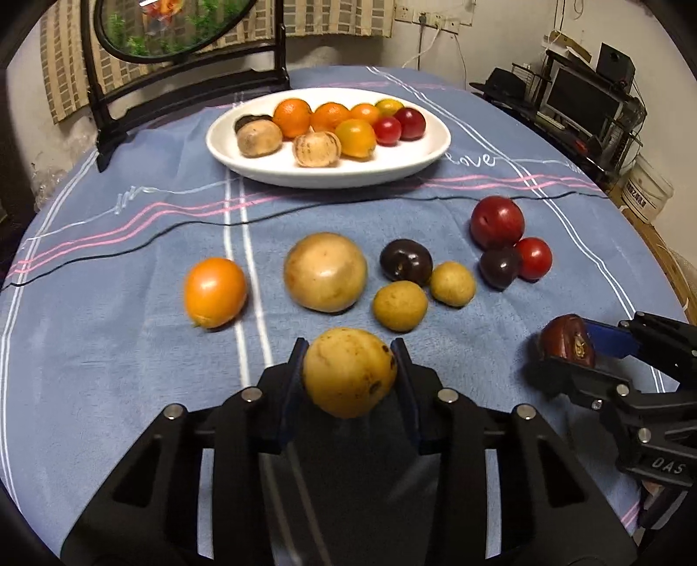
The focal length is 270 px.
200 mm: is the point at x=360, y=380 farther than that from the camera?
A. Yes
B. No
B
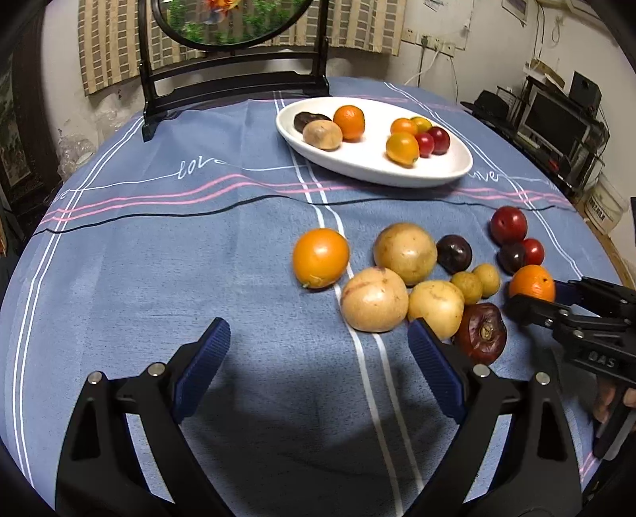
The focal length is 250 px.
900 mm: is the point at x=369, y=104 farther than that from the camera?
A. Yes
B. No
B
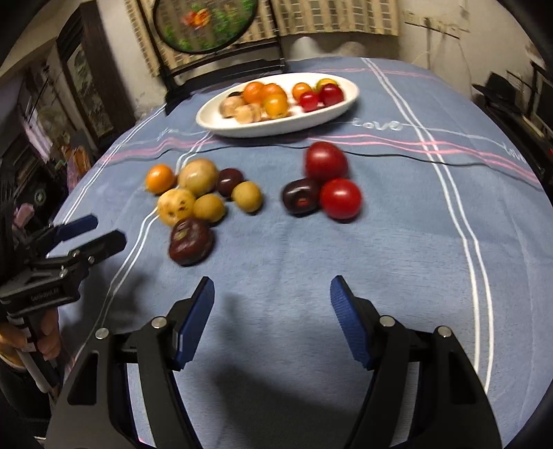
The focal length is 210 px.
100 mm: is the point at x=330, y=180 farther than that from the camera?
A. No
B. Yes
B
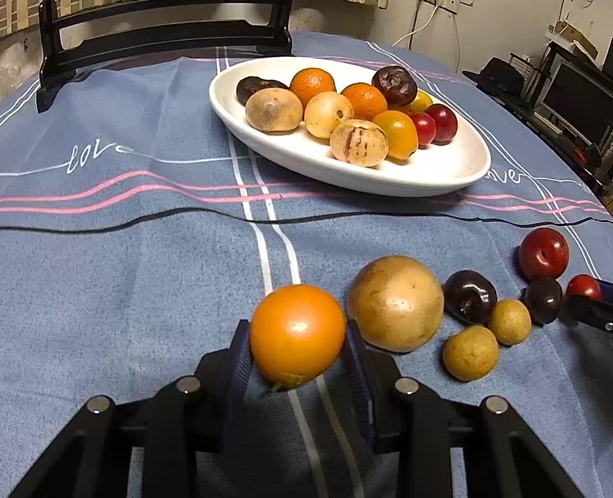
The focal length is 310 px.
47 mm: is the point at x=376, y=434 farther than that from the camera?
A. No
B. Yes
B
